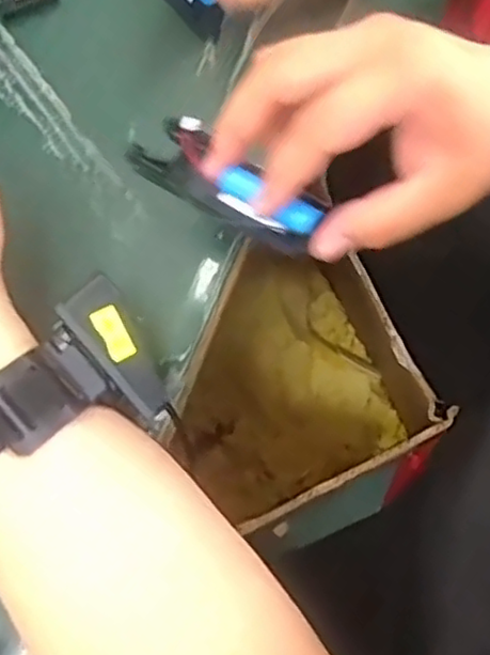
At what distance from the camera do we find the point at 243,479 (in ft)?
3.373

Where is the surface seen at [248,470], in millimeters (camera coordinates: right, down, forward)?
(7, 204, 1028)

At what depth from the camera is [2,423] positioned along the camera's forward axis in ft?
0.974

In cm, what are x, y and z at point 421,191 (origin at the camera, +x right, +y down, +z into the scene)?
(7.8, -6.0, 30.2)

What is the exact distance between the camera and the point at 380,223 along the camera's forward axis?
30.8 cm

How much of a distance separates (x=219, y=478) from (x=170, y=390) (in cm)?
68.0

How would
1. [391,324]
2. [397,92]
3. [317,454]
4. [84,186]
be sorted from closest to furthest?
[397,92] → [84,186] → [391,324] → [317,454]

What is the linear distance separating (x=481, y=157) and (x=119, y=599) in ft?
0.790

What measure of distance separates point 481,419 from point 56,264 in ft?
0.956

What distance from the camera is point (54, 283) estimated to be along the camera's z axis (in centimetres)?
39.2

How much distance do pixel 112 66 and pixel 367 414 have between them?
0.704m

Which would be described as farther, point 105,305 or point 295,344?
point 295,344

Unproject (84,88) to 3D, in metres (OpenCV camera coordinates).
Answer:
(-0.098, -0.148, 0.433)

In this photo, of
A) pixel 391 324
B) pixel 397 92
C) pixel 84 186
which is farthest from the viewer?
pixel 391 324

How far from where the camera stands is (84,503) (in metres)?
0.305

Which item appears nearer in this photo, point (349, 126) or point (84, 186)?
point (349, 126)

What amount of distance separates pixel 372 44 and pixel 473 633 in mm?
263

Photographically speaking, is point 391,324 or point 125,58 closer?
point 125,58

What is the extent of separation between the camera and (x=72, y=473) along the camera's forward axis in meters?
0.306

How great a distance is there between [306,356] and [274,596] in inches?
27.62

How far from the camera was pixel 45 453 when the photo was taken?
0.303 m

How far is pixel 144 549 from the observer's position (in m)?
0.309

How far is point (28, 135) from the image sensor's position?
1.370ft
